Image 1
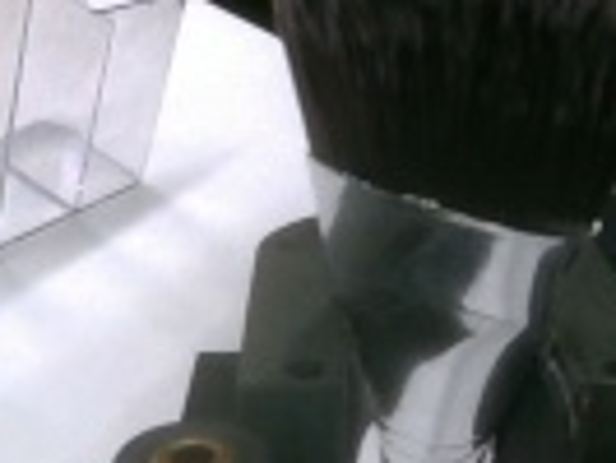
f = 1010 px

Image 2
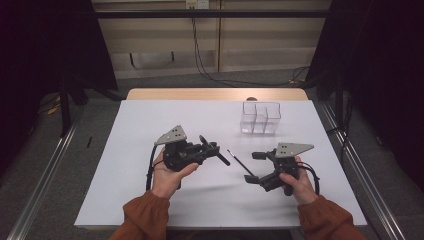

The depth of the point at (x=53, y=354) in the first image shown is 314mm.
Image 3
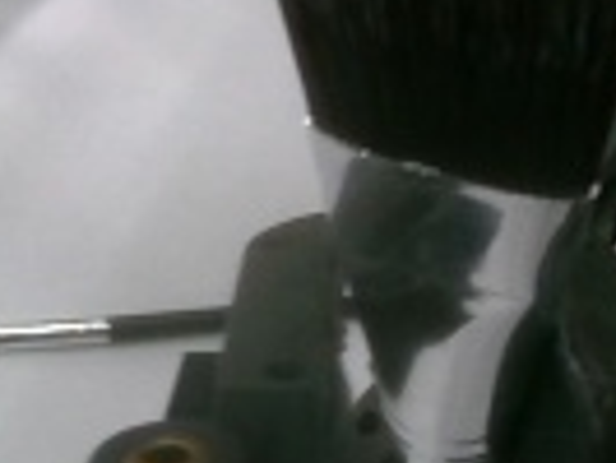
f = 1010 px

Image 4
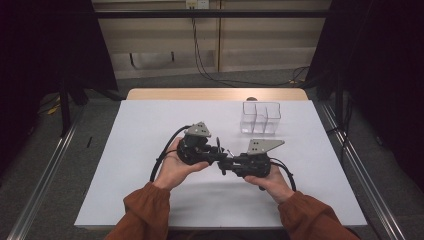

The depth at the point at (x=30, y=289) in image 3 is 242mm.
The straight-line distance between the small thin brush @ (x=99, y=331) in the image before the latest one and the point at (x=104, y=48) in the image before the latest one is 98mm.
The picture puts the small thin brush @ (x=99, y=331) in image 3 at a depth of 235mm.
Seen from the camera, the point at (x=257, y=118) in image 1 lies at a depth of 486mm.
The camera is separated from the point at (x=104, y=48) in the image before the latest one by 294mm.
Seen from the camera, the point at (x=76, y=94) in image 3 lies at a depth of 282mm.
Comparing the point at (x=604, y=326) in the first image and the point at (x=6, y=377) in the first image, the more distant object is the point at (x=6, y=377) in the first image.
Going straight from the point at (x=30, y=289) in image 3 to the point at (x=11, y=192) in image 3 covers 31mm.
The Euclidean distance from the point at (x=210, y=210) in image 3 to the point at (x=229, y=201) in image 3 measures 6mm.
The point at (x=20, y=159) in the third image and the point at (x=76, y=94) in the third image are 28mm apart.
